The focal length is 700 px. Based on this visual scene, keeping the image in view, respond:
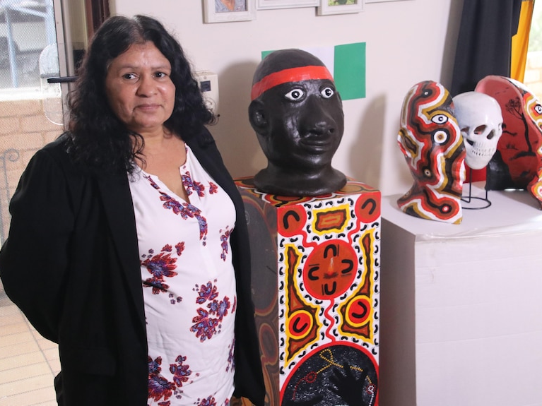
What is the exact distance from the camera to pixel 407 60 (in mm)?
2314

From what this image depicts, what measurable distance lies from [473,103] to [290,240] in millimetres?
675

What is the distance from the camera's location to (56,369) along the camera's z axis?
85.0 inches

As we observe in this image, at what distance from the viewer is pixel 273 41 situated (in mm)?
2092

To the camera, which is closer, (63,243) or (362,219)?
(63,243)

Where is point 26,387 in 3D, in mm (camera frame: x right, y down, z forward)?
(-738, 556, 2114)

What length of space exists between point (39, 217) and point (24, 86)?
2.64 ft

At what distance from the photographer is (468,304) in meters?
1.93

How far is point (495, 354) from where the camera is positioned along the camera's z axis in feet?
6.49

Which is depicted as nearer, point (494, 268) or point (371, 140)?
point (494, 268)

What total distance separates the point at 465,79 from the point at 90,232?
1.47m

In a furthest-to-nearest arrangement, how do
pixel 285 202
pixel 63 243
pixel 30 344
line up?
pixel 30 344 → pixel 285 202 → pixel 63 243

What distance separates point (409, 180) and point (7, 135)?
1314mm

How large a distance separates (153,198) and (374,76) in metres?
1.12

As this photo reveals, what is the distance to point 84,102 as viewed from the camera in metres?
1.40

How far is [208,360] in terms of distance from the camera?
1.46m

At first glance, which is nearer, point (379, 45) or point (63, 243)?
point (63, 243)

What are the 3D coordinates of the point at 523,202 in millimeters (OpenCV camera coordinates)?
(777, -2, 2150)

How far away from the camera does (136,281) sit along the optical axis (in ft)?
4.42

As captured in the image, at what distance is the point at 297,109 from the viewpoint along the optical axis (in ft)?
5.75

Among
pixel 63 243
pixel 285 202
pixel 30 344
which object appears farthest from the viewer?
pixel 30 344

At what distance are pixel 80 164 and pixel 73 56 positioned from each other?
790mm

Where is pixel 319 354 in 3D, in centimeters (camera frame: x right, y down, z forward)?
(13, 41, 188)
